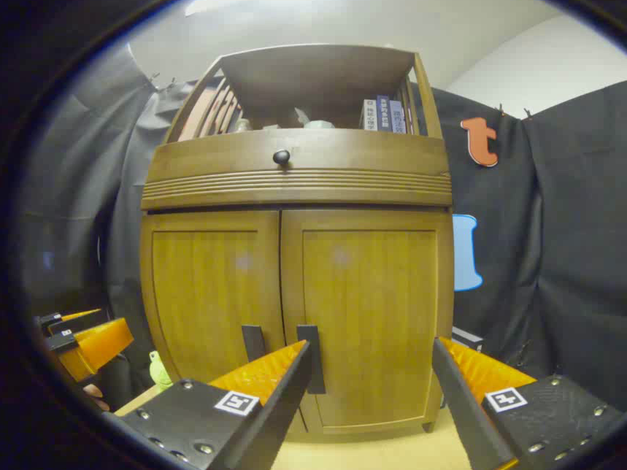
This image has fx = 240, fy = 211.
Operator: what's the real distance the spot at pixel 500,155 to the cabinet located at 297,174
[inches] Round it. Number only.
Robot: 45
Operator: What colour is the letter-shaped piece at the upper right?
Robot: The letter-shaped piece is orange.
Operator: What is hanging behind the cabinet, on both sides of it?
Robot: Dark cloth is hanging behind the cabinet on both sides.
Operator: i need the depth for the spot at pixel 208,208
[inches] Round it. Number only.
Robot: 15
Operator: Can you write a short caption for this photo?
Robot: A robot gripper's orange-tipped fingers in front of a two-door wooden cabinet with an open top shelf.
